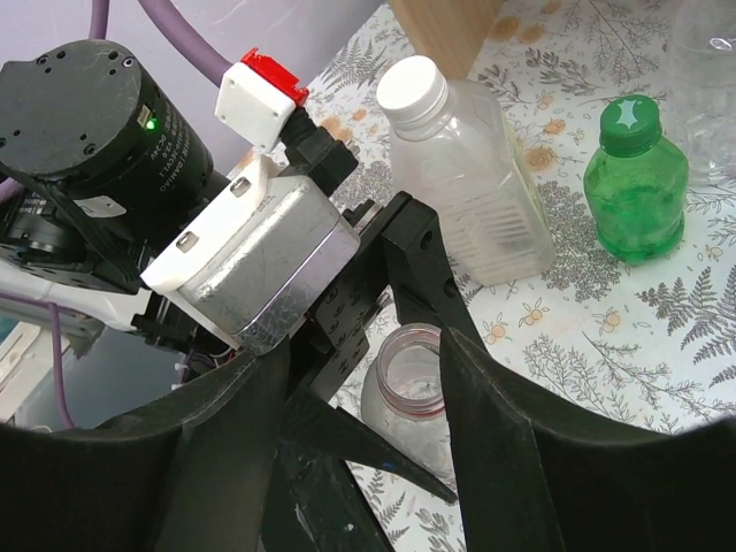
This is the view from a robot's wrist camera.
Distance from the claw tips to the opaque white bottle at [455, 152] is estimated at 170mm.
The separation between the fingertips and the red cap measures 85mm.
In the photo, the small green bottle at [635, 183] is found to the right of the gripper.
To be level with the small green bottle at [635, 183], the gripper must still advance 145mm.
